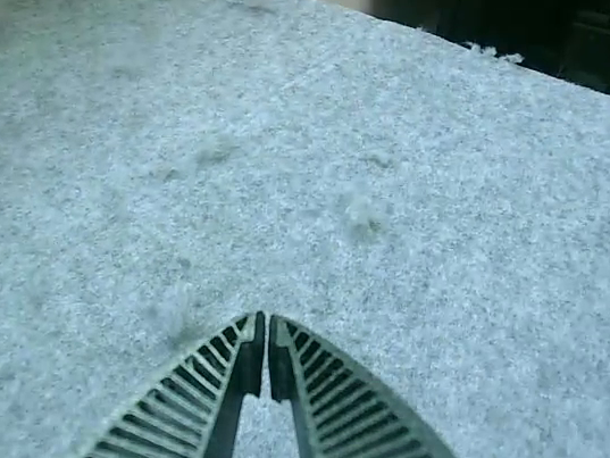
Tell me the distance from the camera to the spot at pixel (x=135, y=125).
29.4 centimetres.

From where this photo was taken, how far away is the spot at pixel (x=161, y=208)?
25.1 centimetres.

Need depth of the spot at pixel (x=208, y=319) from the camera.
21.1 centimetres.

What distance separates the spot at pixel (x=587, y=117) from the camera?
31.5 centimetres.

Checking: how far is the spot at pixel (x=140, y=423) from my camera right now?
9.0 centimetres.

Compute the norm of the vector from the spot at pixel (x=208, y=319) to the spot at pixel (x=147, y=58).
21.1 centimetres.

Not the pixel distance, the real one: how far is the spot at pixel (x=161, y=208) from the spot at pixel (x=135, y=125)?
7.1 centimetres.

Estimate the distance from the camera to the spot at pixel (x=147, y=58).
34.2 centimetres.

